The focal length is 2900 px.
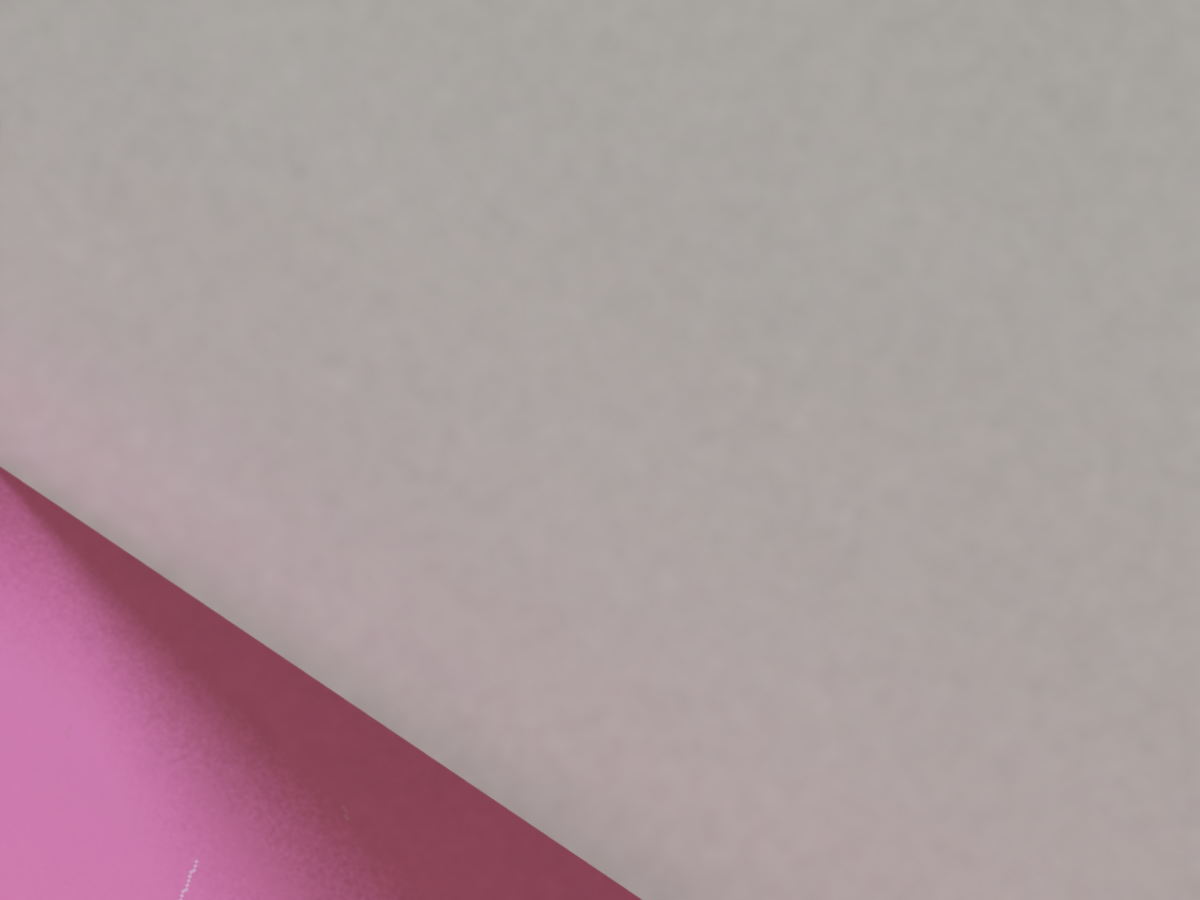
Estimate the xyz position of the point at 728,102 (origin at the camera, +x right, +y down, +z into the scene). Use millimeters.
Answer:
(11, -30, 254)

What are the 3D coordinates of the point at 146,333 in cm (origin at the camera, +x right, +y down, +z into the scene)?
(-5.7, -1.5, 36.6)

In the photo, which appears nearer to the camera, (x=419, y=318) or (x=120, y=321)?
(x=419, y=318)

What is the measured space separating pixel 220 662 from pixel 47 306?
0.064 metres

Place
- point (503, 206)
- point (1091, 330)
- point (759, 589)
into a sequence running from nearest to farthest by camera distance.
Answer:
point (1091, 330) → point (503, 206) → point (759, 589)

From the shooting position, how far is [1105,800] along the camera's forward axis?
0.982 ft

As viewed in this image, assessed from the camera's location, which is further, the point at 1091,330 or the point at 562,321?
the point at 562,321

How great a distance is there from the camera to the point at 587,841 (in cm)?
39.5

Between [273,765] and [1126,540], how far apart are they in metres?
0.175

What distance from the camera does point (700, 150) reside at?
26.2 cm

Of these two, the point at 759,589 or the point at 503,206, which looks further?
the point at 759,589

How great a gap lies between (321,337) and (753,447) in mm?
66

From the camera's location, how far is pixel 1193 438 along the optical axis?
24.6cm

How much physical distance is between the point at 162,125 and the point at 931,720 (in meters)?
0.107

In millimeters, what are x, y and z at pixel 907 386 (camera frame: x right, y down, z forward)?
(28, -6, 268)

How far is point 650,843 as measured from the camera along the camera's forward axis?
0.382m

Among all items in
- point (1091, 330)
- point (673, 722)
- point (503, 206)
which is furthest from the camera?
point (673, 722)

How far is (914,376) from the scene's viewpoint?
0.266m

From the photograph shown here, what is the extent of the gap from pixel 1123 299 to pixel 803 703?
9.8cm

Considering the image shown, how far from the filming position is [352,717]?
412 mm

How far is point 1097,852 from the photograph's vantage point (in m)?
0.308

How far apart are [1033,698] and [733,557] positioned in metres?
0.037

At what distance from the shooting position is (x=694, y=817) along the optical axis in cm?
36.7
